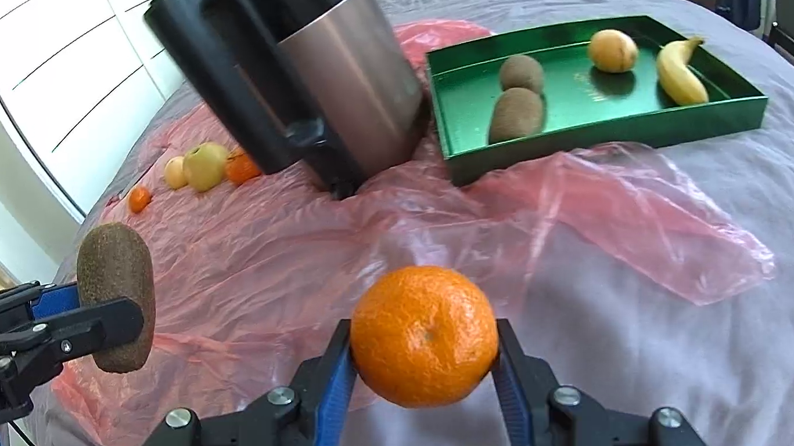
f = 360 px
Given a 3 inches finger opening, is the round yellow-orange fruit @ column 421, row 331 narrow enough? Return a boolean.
true
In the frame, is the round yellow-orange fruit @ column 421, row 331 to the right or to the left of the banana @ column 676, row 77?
left
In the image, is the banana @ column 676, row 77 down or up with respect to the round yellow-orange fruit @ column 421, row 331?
up
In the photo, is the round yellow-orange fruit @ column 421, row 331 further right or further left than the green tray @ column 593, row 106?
left
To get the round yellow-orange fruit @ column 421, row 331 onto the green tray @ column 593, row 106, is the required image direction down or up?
up
